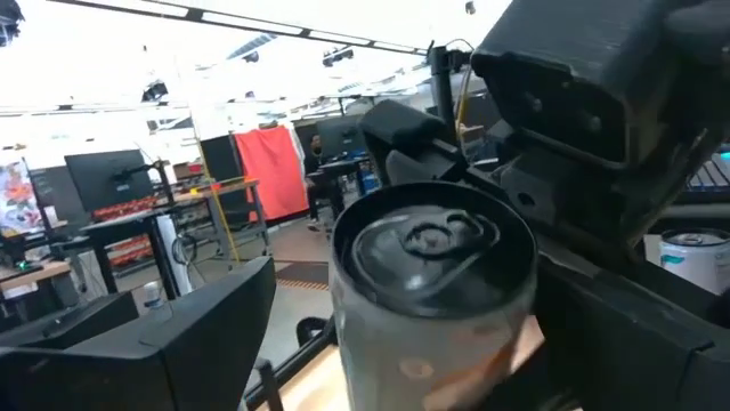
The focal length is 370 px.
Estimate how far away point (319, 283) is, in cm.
338.5
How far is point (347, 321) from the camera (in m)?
0.089
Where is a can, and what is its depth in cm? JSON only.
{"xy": [696, 249], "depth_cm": 35.7}
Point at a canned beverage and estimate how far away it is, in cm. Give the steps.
Pixel: (435, 273)
Edges: (332, 296), (533, 296)
Size in the image = 533 - 332 = 201 px
Physical size ≈ 4.8 cm
Distance = focal length × physical size / size in the image = 370 × 4.8 / 201 = 8.8 cm
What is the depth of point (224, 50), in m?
5.026
